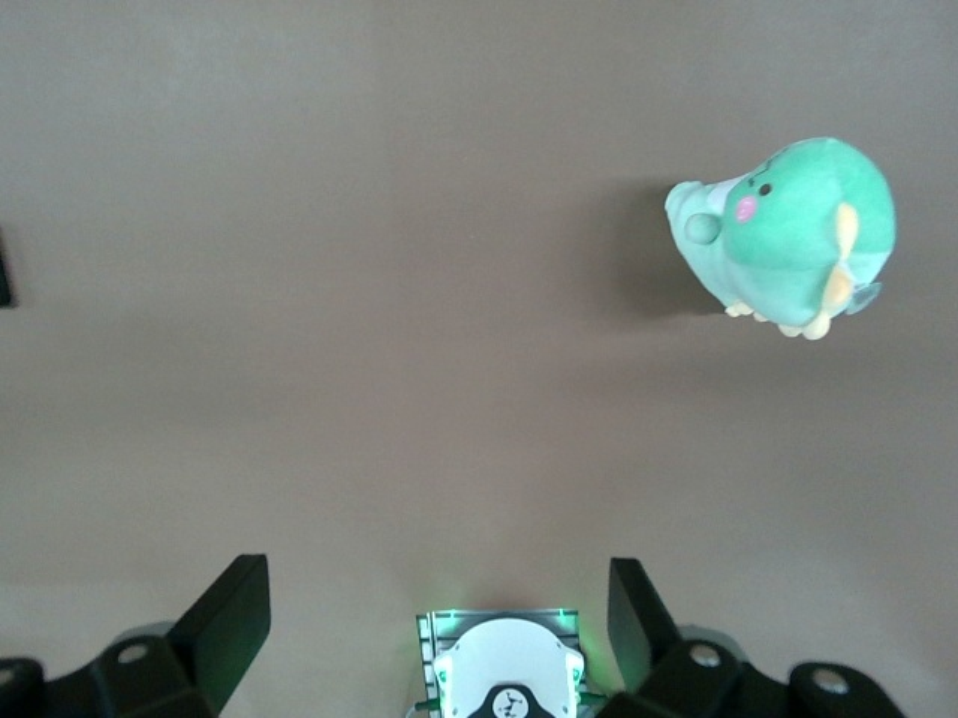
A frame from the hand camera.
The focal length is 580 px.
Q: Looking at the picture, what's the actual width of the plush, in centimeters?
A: 16 cm.
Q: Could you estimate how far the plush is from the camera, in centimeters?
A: 37 cm.
